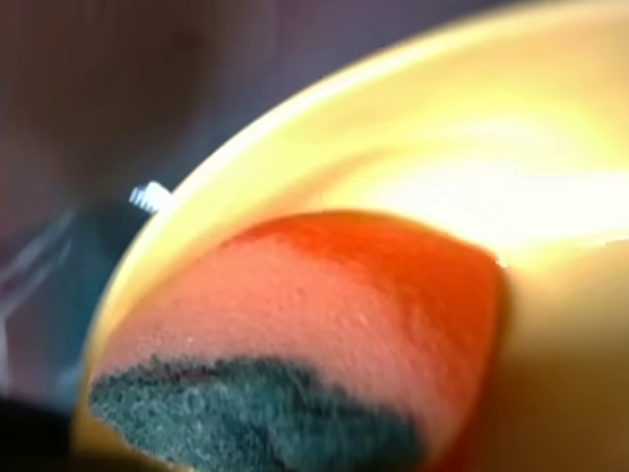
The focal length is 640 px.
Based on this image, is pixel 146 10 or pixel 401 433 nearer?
pixel 401 433

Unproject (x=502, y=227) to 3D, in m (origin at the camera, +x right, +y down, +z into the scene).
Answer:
(0.028, -0.001, 0.096)

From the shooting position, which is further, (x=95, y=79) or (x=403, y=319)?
(x=95, y=79)

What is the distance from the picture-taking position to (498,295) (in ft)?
0.320

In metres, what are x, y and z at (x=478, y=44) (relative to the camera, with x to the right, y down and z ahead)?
(0.021, -0.024, 0.083)

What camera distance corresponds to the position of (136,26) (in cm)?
11.9

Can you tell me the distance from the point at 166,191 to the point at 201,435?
2.24 inches

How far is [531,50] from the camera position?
0.267 ft

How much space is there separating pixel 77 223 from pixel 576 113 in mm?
111

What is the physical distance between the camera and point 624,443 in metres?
0.097

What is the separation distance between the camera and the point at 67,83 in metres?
0.136

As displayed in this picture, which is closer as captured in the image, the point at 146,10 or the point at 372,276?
the point at 372,276

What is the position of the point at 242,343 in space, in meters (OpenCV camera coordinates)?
(-0.010, 0.014, 0.085)

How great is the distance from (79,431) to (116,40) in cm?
7.2

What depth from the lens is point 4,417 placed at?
0.100 m

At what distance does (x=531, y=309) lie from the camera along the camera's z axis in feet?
0.319

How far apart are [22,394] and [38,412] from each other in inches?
3.79

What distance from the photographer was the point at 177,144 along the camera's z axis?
121 mm

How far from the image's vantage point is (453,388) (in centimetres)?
8.7
